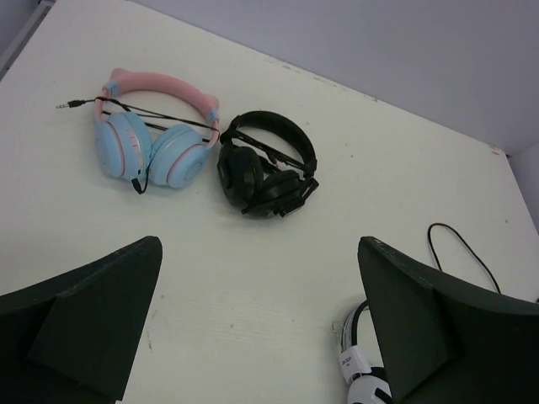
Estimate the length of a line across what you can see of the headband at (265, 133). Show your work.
Real span ≈ 14.7 cm
Endpoints: (232, 121), (315, 153)
Span in pixels = √((315 − 232)² + (153 − 121)²) = 89 px
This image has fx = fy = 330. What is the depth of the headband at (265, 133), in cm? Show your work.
Depth = focal length × real span ÷ span in pixels = 330 × 14.7 ÷ 89 = 54.5 cm
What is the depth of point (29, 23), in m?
0.505
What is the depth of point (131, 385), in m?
0.342
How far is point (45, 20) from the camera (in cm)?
50.7
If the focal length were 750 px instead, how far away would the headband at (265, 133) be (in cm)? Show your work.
Depth = focal length × real span ÷ span in pixels = 750 × 14.7 ÷ 89 = 123.9 cm
